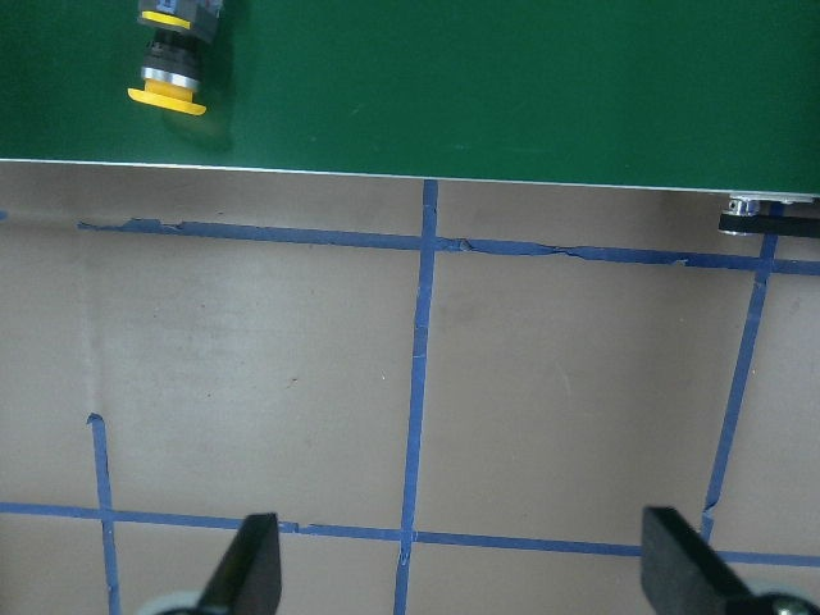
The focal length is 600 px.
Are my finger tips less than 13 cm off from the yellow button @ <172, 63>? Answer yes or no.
No.
